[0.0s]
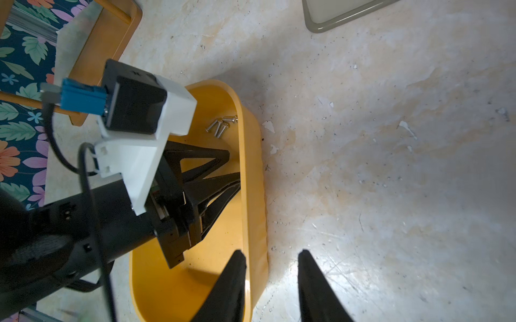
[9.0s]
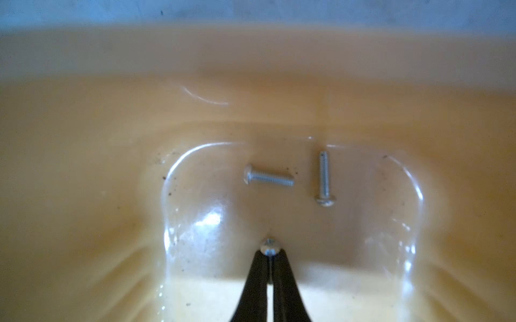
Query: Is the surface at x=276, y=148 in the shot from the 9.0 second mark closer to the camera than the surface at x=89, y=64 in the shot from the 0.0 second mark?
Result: yes
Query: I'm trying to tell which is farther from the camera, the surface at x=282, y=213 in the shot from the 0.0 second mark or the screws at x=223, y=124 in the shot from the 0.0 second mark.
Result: screws at x=223, y=124 in the shot from the 0.0 second mark
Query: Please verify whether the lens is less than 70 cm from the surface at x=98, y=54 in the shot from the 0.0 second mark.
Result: yes
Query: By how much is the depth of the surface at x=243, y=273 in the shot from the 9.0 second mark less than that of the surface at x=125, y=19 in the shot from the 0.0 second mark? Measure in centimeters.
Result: 26.0
